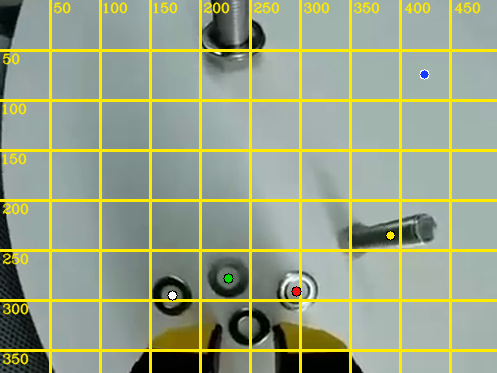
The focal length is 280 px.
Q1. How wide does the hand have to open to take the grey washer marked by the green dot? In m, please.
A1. 0.020

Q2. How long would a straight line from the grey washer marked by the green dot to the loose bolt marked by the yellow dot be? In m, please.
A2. 0.075

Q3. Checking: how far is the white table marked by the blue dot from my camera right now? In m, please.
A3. 0.147

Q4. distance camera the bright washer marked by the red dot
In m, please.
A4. 0.126

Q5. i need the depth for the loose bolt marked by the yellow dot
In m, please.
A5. 0.086

